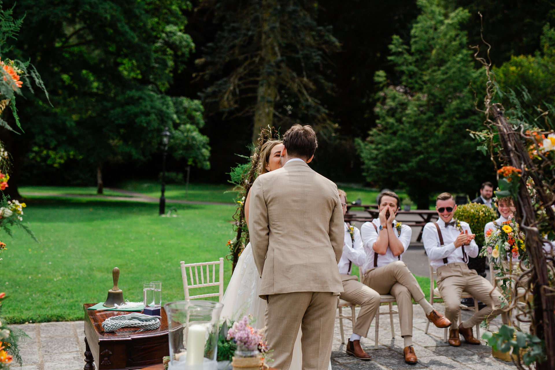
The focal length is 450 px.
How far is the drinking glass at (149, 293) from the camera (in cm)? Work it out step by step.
Edges: (149, 283), (148, 306)
True size ≈ 18.9 cm
Apparent size = √((149 − 148)² + (306 − 283)²) = 23 px
Distance from the camera = focal length × true size ÷ apparent size = 450 × 18.9 ÷ 23 = 369.8 cm
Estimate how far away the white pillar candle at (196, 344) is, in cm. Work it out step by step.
Edges: (197, 324), (194, 365)
True size ≈ 17.1 cm
Apparent size = √((197 − 194)² + (365 − 324)²) = 41 px
Distance from the camera = focal length × true size ÷ apparent size = 450 × 17.1 ÷ 41 = 187.7 cm
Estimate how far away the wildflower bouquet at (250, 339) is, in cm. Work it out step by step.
Edges: (247, 315), (247, 356)
True size ≈ 17.4 cm
Apparent size = 356 − 315 = 41 px
Distance from the camera = focal length × true size ÷ apparent size = 450 × 17.4 ÷ 41 = 191.0 cm
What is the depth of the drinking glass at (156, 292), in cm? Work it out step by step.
Edges: (155, 281), (155, 307)
True size ≈ 20.9 cm
Apparent size = 307 − 281 = 26 px
Distance from the camera = focal length × true size ÷ apparent size = 450 × 20.9 ÷ 26 = 361.7 cm
